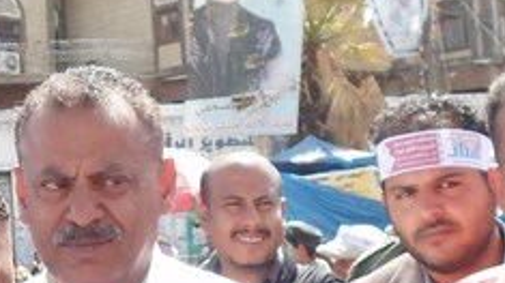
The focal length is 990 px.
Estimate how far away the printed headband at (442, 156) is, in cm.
147.0
